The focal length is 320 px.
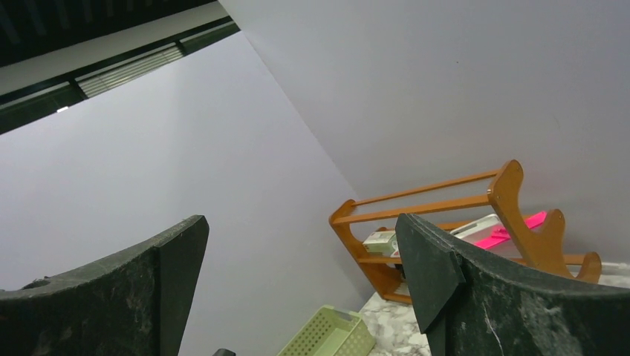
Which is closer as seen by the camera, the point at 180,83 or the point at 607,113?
the point at 607,113

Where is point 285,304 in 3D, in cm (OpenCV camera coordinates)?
(-9.2, 35.8, 92.6)

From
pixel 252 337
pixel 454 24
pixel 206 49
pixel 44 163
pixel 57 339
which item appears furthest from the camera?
pixel 206 49

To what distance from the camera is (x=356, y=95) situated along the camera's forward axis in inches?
32.36

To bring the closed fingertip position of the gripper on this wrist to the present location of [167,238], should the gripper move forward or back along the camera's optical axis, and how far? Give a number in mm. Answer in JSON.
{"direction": "back", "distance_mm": 41}

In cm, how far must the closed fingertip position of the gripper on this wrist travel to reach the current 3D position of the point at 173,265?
5.9

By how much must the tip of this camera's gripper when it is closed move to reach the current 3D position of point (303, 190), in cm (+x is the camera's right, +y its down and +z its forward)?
(-3.7, 1.5, 87.1)

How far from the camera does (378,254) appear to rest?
87.4 cm

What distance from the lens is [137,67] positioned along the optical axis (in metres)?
2.550

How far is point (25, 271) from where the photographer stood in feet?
2.217

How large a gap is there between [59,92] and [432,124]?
8.775 feet

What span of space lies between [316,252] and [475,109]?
1.999ft

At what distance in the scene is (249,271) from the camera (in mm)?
897

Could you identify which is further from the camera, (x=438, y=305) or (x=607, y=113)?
(x=607, y=113)

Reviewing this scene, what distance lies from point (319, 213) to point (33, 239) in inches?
27.94

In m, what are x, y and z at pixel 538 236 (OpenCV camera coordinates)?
(0.365, 0.094, 0.527)

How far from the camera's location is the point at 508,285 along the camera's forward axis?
0.067 m

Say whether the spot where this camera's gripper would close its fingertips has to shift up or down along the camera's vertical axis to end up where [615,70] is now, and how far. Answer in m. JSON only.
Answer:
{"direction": "up", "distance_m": 0.175}

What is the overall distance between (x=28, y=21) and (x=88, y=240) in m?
2.166

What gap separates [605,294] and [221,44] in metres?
1.081

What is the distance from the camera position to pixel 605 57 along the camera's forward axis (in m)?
0.452

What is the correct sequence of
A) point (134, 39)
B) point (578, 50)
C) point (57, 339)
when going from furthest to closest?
point (134, 39), point (578, 50), point (57, 339)

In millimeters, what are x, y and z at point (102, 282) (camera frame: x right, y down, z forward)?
(-51, 24, 75)

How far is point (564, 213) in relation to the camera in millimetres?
627

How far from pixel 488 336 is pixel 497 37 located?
0.586 m

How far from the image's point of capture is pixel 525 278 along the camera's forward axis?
7.3 cm

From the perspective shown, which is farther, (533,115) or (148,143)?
(148,143)
